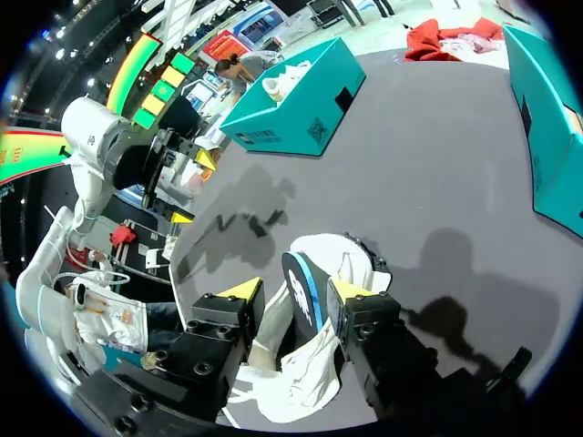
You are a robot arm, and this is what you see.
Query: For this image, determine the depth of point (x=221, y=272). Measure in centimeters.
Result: Roughly 44.9 centimeters.
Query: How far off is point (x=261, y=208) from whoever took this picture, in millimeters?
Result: Roughly 446 millimeters.
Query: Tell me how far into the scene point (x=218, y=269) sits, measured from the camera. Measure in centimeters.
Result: Roughly 46.6 centimeters.
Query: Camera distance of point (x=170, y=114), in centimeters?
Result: Roughly 431.5 centimeters.
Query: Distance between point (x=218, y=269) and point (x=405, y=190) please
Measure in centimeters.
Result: Roughly 46.1 centimeters.
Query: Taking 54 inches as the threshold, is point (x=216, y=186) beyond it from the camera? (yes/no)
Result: No.
